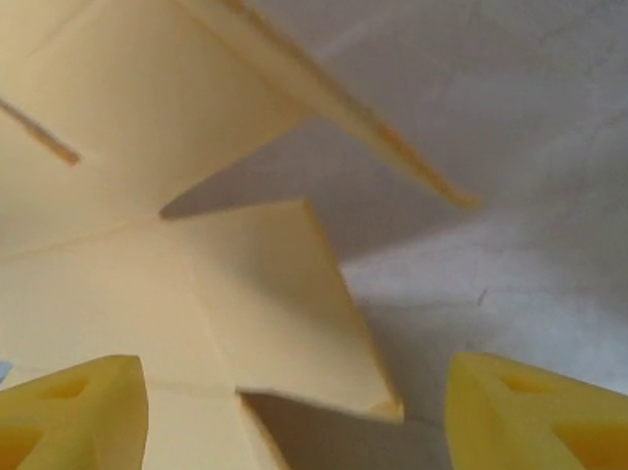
**Robot, how far are your fingertips from the paper box @ column 16, row 63?
A. 0.041 metres
B. 0.066 metres**
B. 0.066 metres

